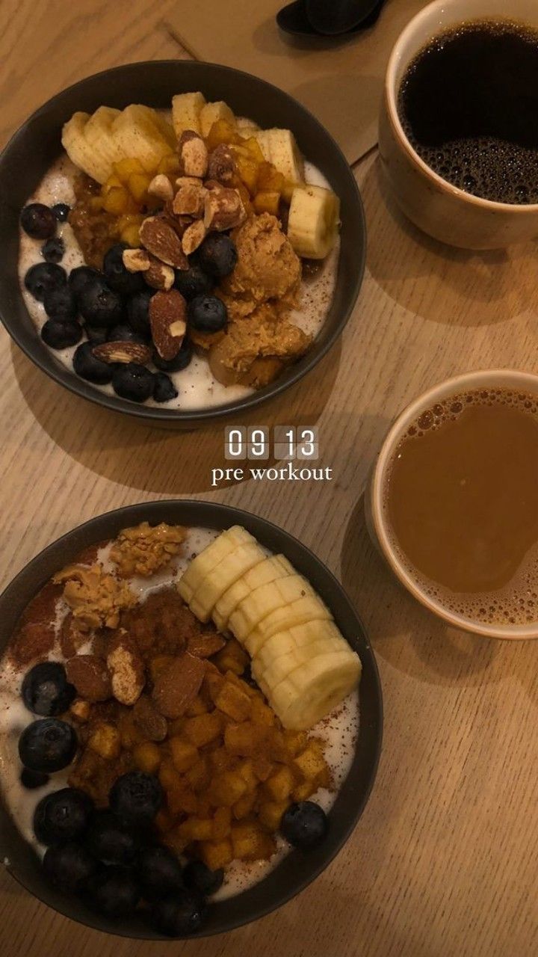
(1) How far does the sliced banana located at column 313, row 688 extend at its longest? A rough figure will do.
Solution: approx. 3 cm
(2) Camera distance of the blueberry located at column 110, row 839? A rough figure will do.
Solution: approx. 34 cm
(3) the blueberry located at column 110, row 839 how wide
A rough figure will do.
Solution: approx. 2 cm
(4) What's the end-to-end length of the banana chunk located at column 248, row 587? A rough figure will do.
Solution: approx. 3 cm
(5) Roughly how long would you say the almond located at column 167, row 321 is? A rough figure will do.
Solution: approx. 2 cm
